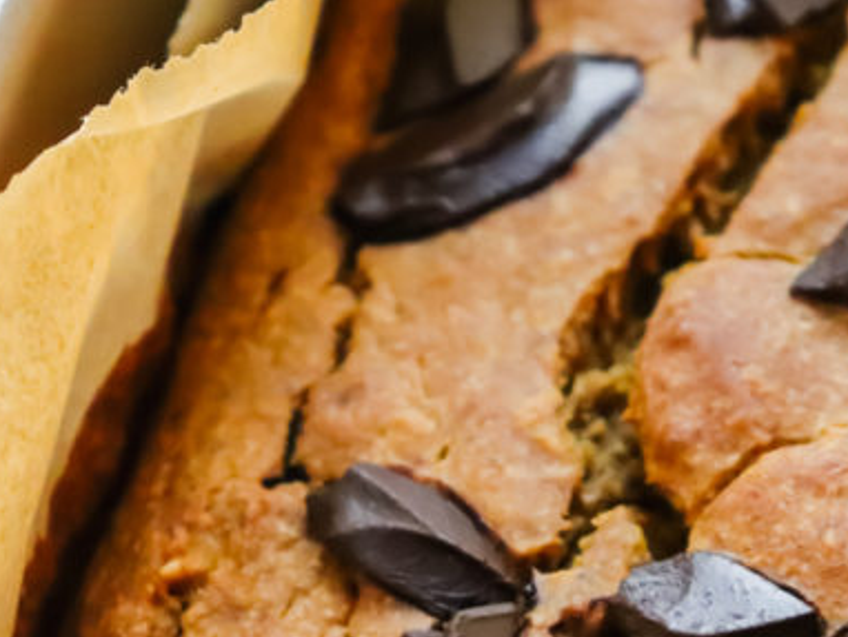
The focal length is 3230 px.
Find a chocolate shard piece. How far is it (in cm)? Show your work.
Position in the image: (485, 147)
Edge pixels: (340, 220), (640, 69)
Size in pixels = sqrt((640 - 340)**2 + (220 - 69)**2) = 336 px
Physical size ~ 2.5 cm
Distance from the camera = focal length * physical size / size in pixels = 3230 * 2.5 / 336 = 24.0 cm
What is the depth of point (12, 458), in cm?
22.0
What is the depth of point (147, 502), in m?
0.233
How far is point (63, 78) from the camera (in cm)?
24.2
